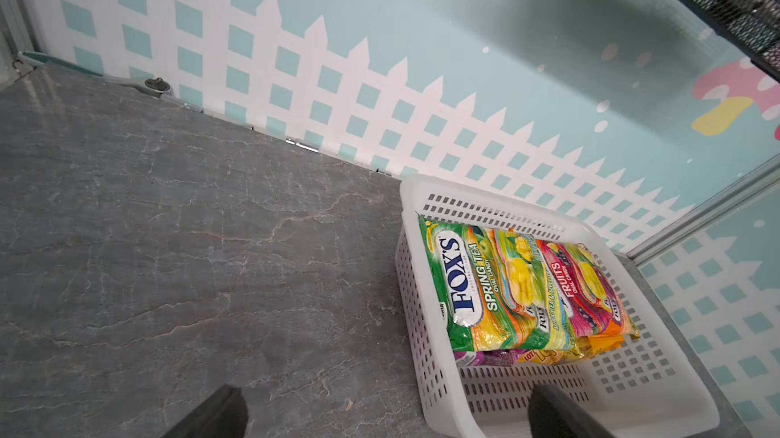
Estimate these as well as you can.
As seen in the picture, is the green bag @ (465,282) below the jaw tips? No
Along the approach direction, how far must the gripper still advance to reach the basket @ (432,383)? 11.4 centimeters
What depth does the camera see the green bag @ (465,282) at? 28.6 centimeters
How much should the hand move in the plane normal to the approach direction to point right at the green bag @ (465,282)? Right: 7.9 centimeters, down: 7.9 centimeters
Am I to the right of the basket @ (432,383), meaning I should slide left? No
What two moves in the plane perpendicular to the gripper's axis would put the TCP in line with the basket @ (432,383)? Right: 4.3 centimeters, down: 13.6 centimeters
